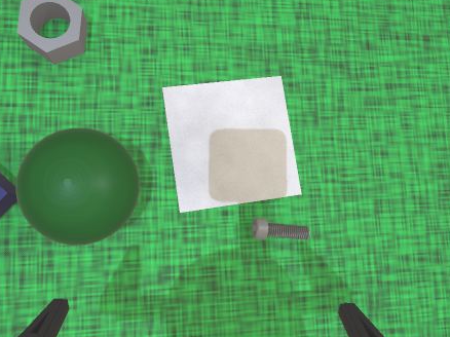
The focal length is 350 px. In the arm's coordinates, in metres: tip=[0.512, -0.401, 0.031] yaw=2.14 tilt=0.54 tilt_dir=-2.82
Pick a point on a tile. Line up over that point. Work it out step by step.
Tile: pixel (230, 143)
Where the gripper would land: (179, 258)
Error right in the picture: about 0.030 m
Error up in the picture: about 0.069 m
Picture right, in the arm's axes = (cos(yaw), sin(yaw)) = (cos(2.14), sin(2.14)) = (-0.539, 0.842)
Picture up, in the arm's axes = (-sin(yaw), cos(yaw)) = (-0.842, -0.539)
Move = error right * picture right + error up * picture up = 0.030 * (-0.539, 0.842) + 0.069 * (-0.842, -0.539) = (-0.074, -0.012) m
Target = tip + move = (0.512, -0.401) + (-0.074, -0.012) = (0.438, -0.413) m
Distance to move = sqrt((-0.074)^2 + (-0.012)^2) = 0.075 m
Lined up before moving (within 0.02 m)? 0.075 >= 0.02, so no
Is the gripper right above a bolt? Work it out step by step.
Bolt: pixel (277, 230)
Where the gripper would land: (179, 258)
Error right in the picture: about 0.056 m
Error up in the picture: about 0.017 m
Picture right, in the arm's axes = (cos(yaw), sin(yaw)) = (cos(2.14), sin(2.14)) = (-0.539, 0.842)
Picture up, in the arm's axes = (-sin(yaw), cos(yaw)) = (-0.842, -0.539)
Move = error right * picture right + error up * picture up = 0.056 * (-0.539, 0.842) + 0.017 * (-0.842, -0.539) = (-0.044, 0.038) m
Target = tip + move = (0.512, -0.401) + (-0.044, 0.038) = (0.468, -0.363) m
Distance to move = sqrt((-0.044)^2 + 0.038^2) = 0.058 m
Lined up (within 0.02 m)? 0.058 >= 0.02, so no
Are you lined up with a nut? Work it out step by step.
Nut: pixel (46, 11)
Where the gripper would land: (179, 258)
Error right in the picture: about -0.078 m
Error up in the picture: about 0.139 m
Picture right, in the arm's axes = (cos(yaw), sin(yaw)) = (cos(2.14), sin(2.14)) = (-0.539, 0.842)
Picture up, in the arm's axes = (-sin(yaw), cos(yaw)) = (-0.842, -0.539)
Move = error right * picture right + error up * picture up = -0.078 * (-0.539, 0.842) + 0.139 * (-0.842, -0.539) = (-0.075, -0.141) m
Target = tip + move = (0.512, -0.401) + (-0.075, -0.141) = (0.437, -0.542) m
Distance to move = sqrt((-0.075)^2 + (-0.141)^2) = 0.160 m
Lined up (within 0.02 m)? 0.160 >= 0.02, so no
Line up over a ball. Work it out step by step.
Ball: pixel (77, 186)
Where the gripper would land: (179, 258)
Error right in the picture: about -0.047 m
Error up in the picture: about 0.038 m
Picture right, in the arm's axes = (cos(yaw), sin(yaw)) = (cos(2.14), sin(2.14)) = (-0.539, 0.842)
Picture up, in the arm's axes = (-sin(yaw), cos(yaw)) = (-0.842, -0.539)
Move = error right * picture right + error up * picture up = -0.047 * (-0.539, 0.842) + 0.038 * (-0.842, -0.539) = (-0.007, -0.060) m
Target = tip + move = (0.512, -0.401) + (-0.007, -0.060) = (0.505, -0.461) m
Distance to move = sqrt((-0.007)^2 + (-0.060)^2) = 0.060 m
Lined up before moving (within 0.02 m)? 0.060 >= 0.02, so no
